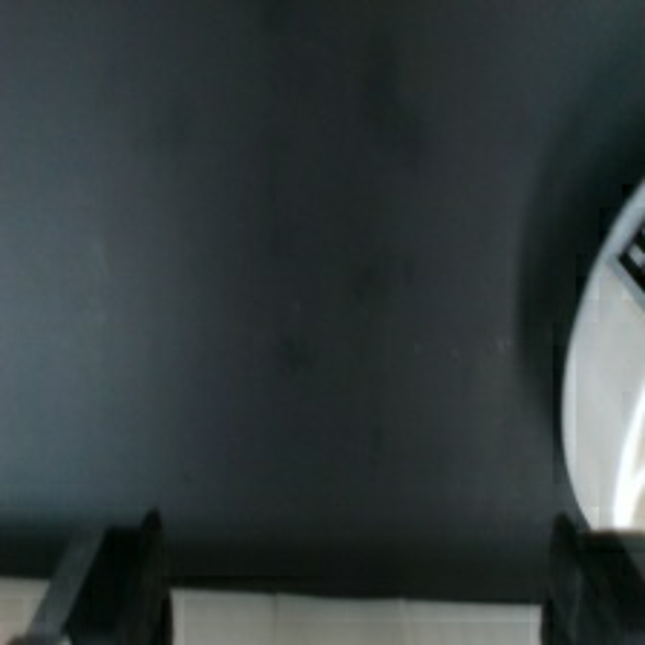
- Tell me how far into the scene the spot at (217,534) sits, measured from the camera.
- 0.173 metres
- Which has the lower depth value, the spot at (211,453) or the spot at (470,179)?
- The spot at (470,179)
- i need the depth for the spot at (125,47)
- 0.126 metres
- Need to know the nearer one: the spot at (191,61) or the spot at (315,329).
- The spot at (191,61)
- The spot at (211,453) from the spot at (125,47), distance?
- 0.080 metres
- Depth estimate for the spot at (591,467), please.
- 0.145 metres
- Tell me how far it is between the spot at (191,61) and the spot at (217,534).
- 0.098 metres
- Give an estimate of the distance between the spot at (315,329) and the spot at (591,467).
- 0.091 metres
